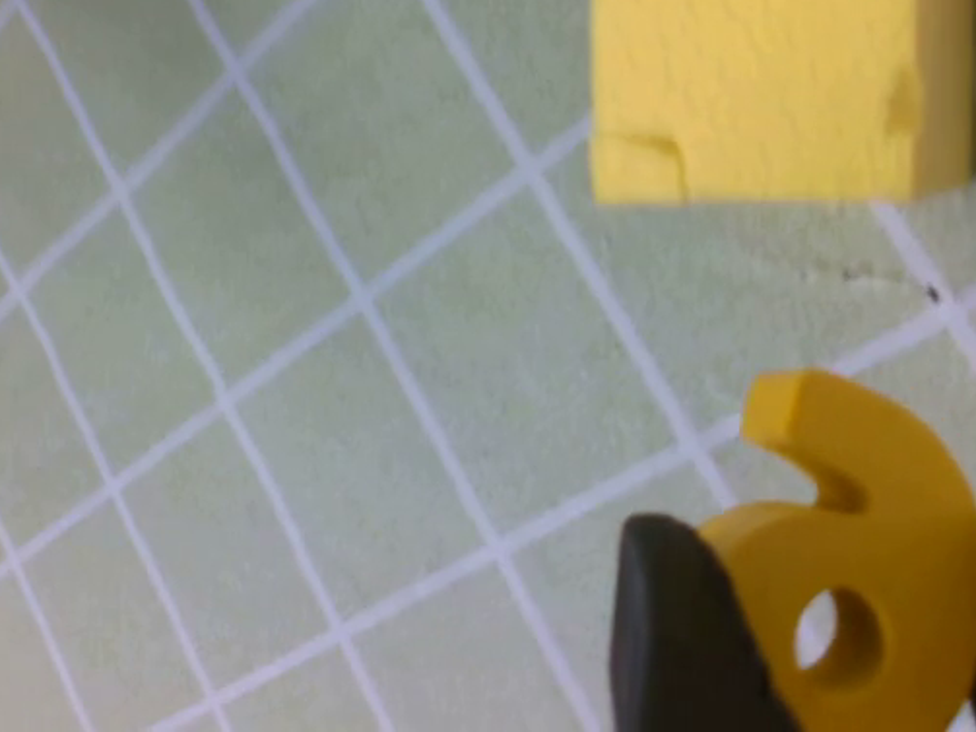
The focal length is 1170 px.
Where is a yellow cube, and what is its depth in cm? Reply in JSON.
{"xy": [771, 16], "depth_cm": 12.4}
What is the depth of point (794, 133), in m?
0.124
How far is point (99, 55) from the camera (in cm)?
23.3
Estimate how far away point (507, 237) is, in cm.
18.4
